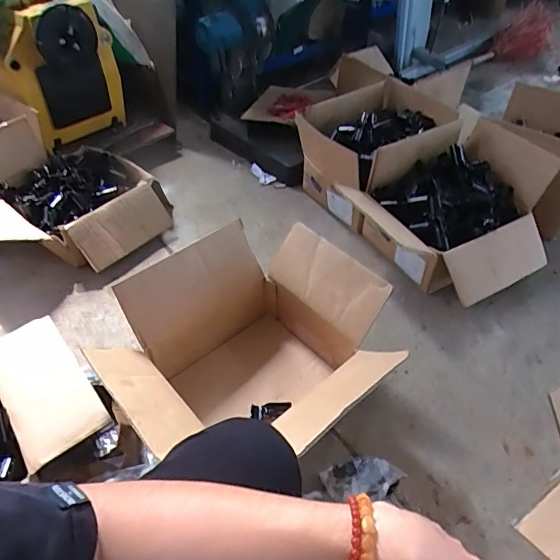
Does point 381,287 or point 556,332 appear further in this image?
point 556,332

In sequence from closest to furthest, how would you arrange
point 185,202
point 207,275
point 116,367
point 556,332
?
point 116,367
point 207,275
point 556,332
point 185,202

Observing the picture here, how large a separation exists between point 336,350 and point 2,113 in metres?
1.54

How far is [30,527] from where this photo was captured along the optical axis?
278mm

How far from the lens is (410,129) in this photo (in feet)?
4.59

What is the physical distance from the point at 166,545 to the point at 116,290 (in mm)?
623

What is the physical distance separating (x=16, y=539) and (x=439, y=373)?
0.90m

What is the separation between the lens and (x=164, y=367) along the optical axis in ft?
3.17

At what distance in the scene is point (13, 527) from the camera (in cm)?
27.1

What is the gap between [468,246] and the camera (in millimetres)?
1113

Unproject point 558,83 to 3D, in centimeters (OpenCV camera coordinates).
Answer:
(143.0, -100.9, 239.1)

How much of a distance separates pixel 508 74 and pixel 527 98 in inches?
44.26

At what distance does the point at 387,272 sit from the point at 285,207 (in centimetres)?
41.0

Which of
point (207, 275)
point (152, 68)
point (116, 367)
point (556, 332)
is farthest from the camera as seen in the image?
point (152, 68)

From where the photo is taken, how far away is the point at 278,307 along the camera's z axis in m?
1.05

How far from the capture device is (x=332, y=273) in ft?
3.02

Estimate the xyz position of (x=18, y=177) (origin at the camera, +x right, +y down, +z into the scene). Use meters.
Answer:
(-0.788, -0.308, 1.404)

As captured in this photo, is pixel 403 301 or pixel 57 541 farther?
pixel 403 301

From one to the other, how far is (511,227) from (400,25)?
1.45 m

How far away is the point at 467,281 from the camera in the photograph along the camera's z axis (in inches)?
43.31

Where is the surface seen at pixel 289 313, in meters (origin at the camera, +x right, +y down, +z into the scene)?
(0.021, 0.075, 1.046)

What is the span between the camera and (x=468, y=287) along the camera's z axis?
1101 millimetres
